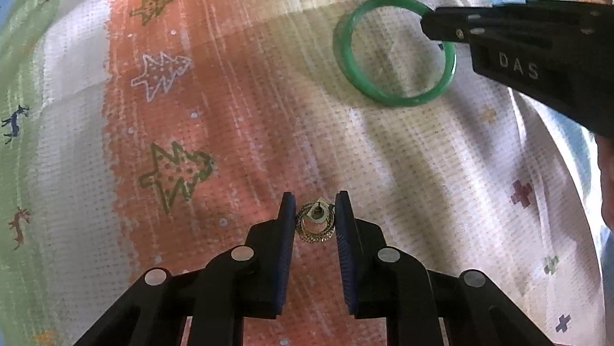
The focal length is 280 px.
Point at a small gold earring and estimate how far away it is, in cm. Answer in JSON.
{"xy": [315, 229], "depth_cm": 12.6}
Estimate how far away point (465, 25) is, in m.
0.124
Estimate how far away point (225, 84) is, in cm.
15.5
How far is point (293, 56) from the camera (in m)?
0.165
